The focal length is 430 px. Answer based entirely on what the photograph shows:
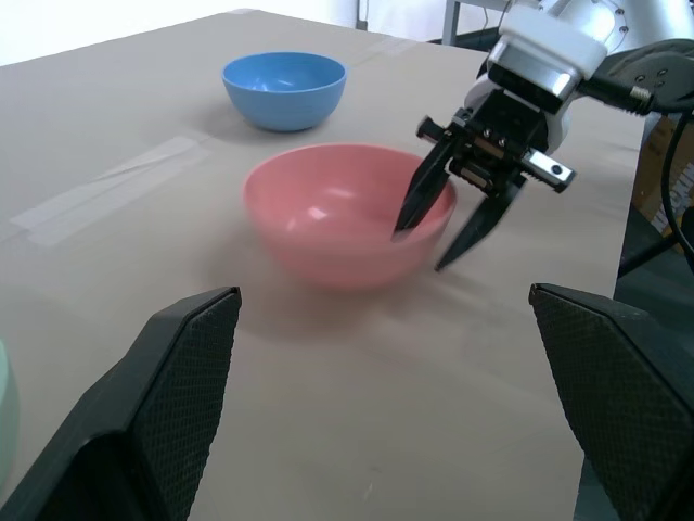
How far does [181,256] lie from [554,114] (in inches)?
9.97

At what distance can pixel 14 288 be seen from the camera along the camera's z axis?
280 millimetres

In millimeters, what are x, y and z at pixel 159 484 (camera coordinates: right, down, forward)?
(-28, 33, 62)

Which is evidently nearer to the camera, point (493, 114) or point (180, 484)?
point (180, 484)

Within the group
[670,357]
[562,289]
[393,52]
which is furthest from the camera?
[393,52]

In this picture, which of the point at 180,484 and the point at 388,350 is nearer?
the point at 180,484

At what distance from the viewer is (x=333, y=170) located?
32.1 cm

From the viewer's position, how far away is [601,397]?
0.075m

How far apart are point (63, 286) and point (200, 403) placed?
265mm

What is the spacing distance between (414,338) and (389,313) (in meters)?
0.023

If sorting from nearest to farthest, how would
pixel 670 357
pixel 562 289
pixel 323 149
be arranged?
1. pixel 670 357
2. pixel 562 289
3. pixel 323 149

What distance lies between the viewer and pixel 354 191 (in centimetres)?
32.4

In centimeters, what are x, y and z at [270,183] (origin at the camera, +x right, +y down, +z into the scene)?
(-5.3, -5.4, 29.5)

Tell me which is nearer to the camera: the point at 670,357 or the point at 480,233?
the point at 670,357

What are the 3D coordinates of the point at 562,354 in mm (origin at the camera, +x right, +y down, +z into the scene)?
(45, 19, 89)

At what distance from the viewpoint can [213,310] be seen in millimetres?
85

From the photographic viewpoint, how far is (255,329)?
25.4 centimetres

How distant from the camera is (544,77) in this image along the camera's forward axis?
8.32 inches

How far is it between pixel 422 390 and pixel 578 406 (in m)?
0.153

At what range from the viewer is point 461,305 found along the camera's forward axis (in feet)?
0.901

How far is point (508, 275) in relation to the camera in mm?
296

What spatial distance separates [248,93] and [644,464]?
0.417 metres

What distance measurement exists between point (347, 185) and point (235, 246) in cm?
9.5
